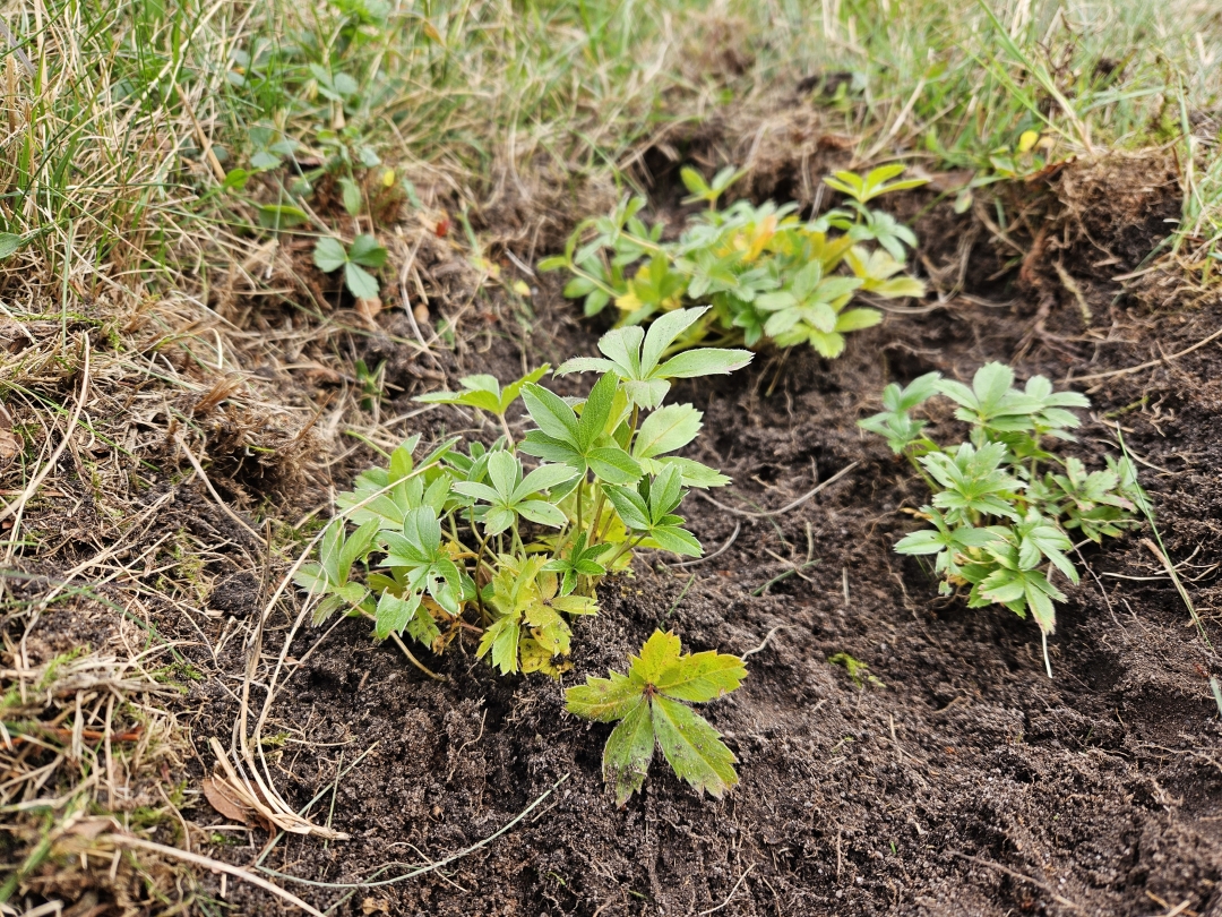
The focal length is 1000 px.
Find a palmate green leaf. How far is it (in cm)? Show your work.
Location: (650, 353)
Edge pixels: (556, 370), (749, 351)
Size in the image = sqrt((749 - 556)**2 + (370 - 351)**2) = 194 px
Actual size ~ 7.0 cm
Distance = focal length * actual size / size in the image = 1000 * 7.0 / 194 = 36.1 cm
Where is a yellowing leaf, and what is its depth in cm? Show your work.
Location: (662, 717)
Edge pixels: (569, 712), (741, 683)
Size in the image = sqrt((741 - 569)**2 + (712 - 683)**2) = 174 px
Actual size ~ 6.1 cm
Distance = focal length * actual size / size in the image = 1000 * 6.1 / 174 = 35.1 cm
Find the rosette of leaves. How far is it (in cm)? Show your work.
Location: (519, 511)
Edge pixels: (318, 622), (750, 357)
Size in the image = sqrt((750 - 318)**2 + (622 - 357)**2) = 507 px
Actual size ~ 18.6 cm
Distance = focal length * actual size / size in the image = 1000 * 18.6 / 507 = 36.7 cm
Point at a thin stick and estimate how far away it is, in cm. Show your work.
Location: (423, 867)
Edge pixels: (264, 872), (567, 779)
Size in the image = sqrt((567 - 264)**2 + (872 - 779)**2) = 317 px
Actual size ~ 10.8 cm
Distance = focal length * actual size / size in the image = 1000 * 10.8 / 317 = 34.1 cm
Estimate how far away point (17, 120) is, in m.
0.401
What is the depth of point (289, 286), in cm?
48.7
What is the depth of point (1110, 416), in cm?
46.0
